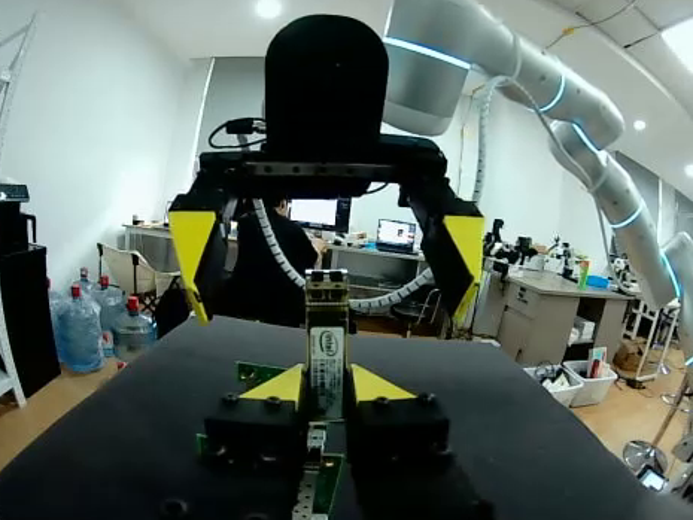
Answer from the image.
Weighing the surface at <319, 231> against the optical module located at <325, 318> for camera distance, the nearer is the optical module located at <325, 318>.
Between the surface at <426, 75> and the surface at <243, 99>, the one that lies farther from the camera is the surface at <243, 99>.
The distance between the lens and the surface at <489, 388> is 47 centimetres.
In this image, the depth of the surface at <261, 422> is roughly 7 centimetres.
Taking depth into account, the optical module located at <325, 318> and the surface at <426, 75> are 27 centimetres apart.
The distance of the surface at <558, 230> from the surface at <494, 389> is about 335 centimetres.
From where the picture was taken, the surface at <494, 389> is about 46 centimetres away.
